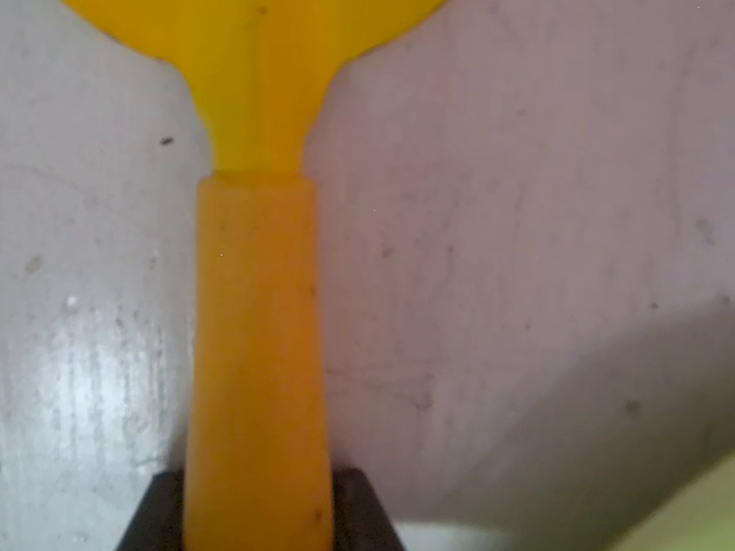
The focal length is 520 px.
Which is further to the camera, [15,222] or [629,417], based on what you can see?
[629,417]

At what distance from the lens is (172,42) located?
2.72 inches

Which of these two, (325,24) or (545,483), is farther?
(545,483)

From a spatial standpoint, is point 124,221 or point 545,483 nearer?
point 124,221

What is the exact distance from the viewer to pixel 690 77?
8.7 cm

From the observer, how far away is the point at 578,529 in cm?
11.5

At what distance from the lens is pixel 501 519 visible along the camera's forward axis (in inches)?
4.40

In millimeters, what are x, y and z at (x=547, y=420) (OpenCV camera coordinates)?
(31, 24, 105)

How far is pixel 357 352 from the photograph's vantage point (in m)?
0.096

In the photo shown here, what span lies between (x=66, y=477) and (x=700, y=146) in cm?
12.3

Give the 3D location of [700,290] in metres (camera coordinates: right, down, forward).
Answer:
(0.054, 0.001, 0.099)

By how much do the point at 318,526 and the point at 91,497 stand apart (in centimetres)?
5.2

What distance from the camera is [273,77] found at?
0.073 metres

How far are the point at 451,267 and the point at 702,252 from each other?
0.133 feet

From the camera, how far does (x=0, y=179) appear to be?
7.4 centimetres

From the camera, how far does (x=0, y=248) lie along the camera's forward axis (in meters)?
0.078

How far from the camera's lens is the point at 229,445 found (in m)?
0.073

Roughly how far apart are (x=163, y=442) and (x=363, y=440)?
0.038 m

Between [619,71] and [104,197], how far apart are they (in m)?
0.083

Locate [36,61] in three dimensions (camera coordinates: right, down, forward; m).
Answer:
(-0.051, -0.031, 0.069)

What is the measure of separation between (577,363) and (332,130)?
0.058 m
